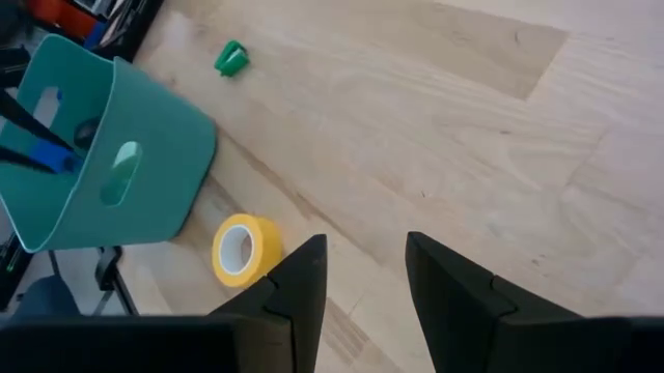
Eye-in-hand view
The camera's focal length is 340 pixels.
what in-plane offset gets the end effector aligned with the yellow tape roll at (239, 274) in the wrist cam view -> 0.089 meters left, then 0.109 meters down
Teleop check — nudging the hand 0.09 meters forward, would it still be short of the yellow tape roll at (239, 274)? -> yes
